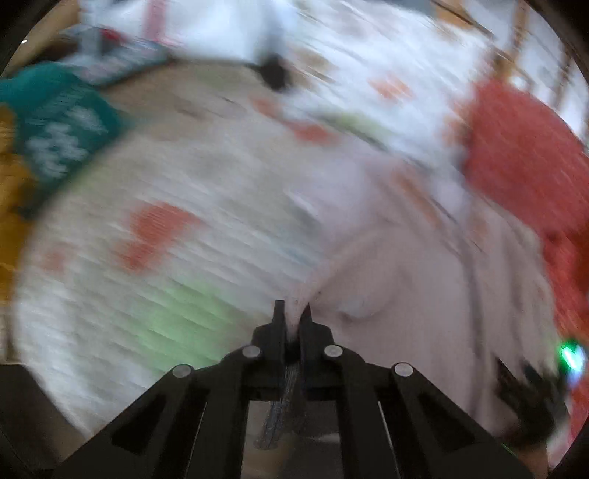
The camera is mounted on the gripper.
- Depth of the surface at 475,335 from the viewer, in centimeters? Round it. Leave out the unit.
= 21
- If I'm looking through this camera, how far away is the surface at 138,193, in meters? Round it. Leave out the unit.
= 0.22
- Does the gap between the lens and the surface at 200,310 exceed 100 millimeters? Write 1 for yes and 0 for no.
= 1
